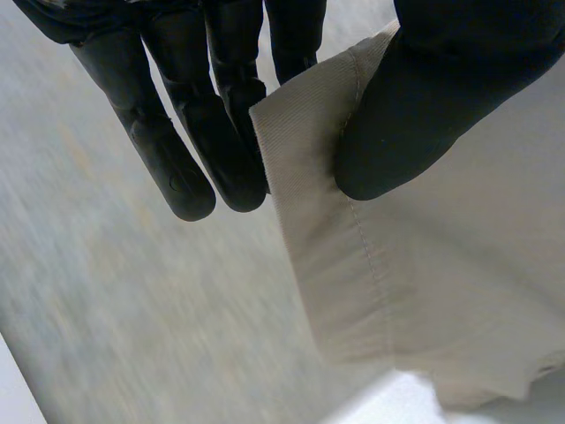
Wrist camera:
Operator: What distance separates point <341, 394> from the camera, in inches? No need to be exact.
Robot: Point <341, 394> sits about 22 inches away.
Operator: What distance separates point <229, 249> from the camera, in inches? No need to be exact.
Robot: Point <229, 249> sits about 23 inches away.
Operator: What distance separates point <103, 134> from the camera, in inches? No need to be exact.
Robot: Point <103, 134> sits about 24 inches away.
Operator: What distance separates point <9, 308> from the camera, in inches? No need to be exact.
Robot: Point <9, 308> sits about 21 inches away.
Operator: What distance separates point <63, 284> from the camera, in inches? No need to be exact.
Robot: Point <63, 284> sits about 22 inches away.
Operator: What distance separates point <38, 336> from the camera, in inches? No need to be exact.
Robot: Point <38, 336> sits about 21 inches away.
